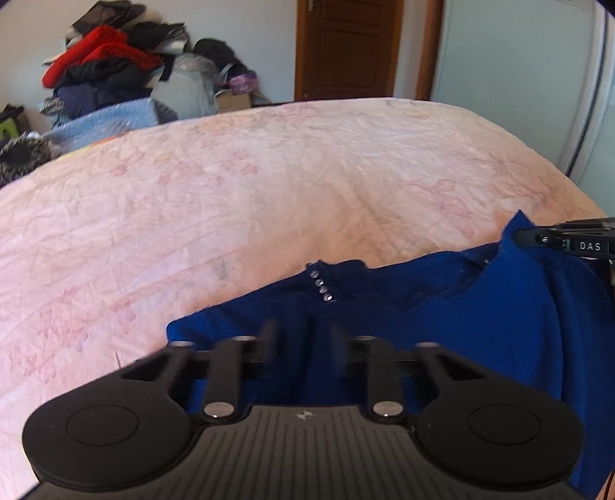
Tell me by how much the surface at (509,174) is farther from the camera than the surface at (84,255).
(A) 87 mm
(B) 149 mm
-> B
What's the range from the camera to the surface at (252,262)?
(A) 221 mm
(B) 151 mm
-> A
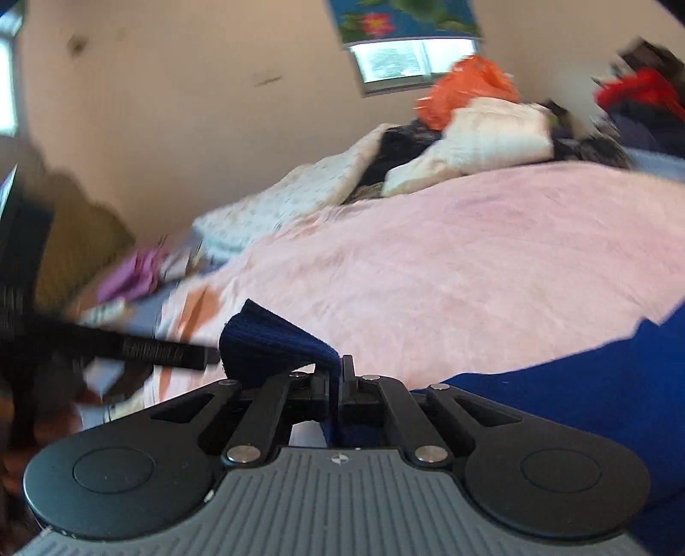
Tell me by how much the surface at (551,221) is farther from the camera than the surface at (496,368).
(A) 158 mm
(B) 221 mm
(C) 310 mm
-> A
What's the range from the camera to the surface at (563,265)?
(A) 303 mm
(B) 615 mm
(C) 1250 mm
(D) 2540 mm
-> A
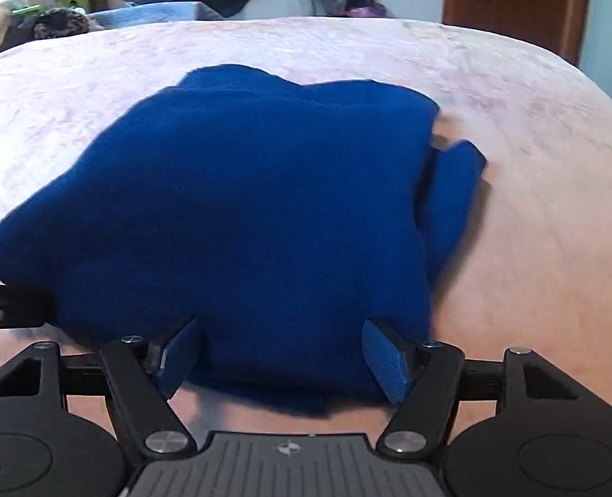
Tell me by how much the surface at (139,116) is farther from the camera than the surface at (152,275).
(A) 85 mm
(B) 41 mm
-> A
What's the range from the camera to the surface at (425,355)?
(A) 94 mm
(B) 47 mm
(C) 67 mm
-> A
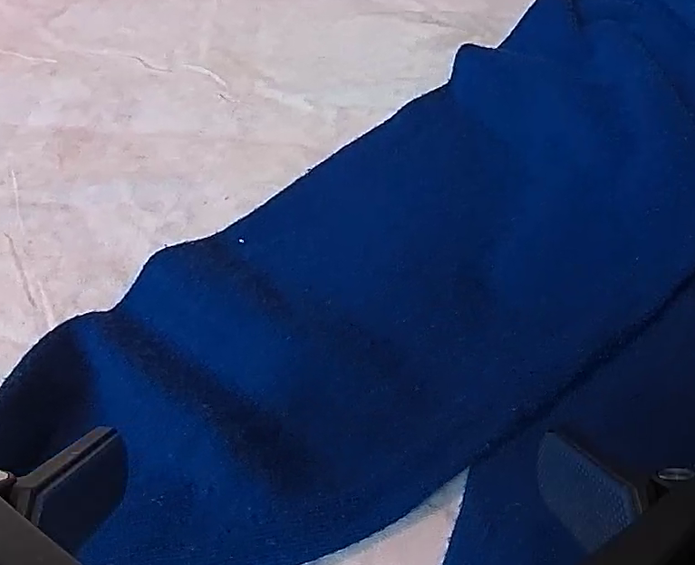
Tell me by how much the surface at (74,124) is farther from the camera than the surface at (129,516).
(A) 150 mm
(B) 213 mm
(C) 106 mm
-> C
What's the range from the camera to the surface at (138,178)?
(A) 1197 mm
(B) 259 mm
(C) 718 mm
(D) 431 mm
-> B
